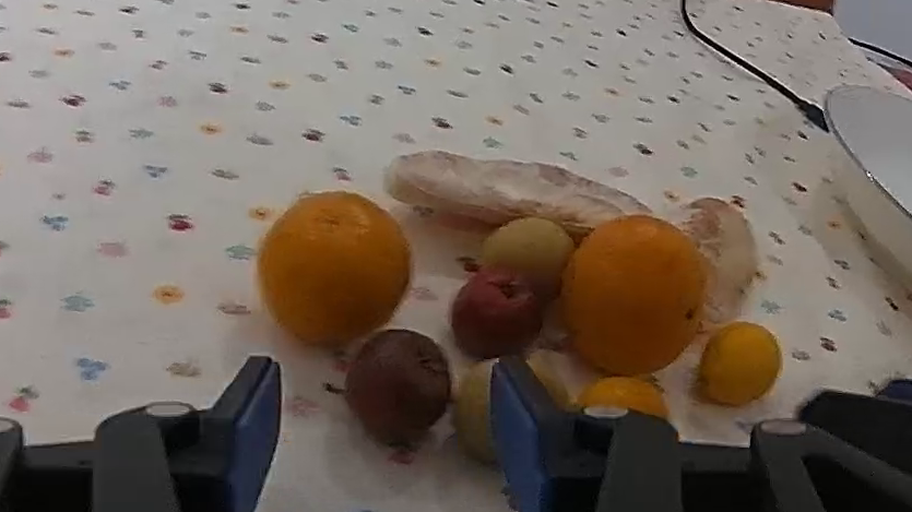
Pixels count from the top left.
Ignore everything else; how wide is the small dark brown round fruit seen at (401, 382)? 24 mm.
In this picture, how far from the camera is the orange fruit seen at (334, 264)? 193 mm.
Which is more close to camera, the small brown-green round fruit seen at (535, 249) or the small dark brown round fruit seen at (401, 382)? The small dark brown round fruit.
